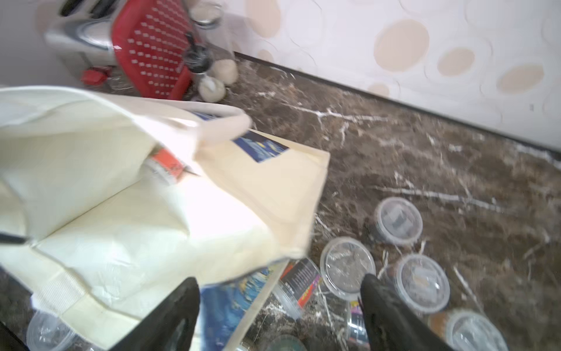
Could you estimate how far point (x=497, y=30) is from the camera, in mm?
342 mm
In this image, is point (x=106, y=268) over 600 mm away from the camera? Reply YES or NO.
NO
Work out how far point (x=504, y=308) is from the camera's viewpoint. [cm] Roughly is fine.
31 cm
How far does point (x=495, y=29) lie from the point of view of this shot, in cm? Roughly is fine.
34 cm
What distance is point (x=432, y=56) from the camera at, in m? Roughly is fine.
0.41 m
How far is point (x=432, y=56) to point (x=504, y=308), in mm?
443 mm
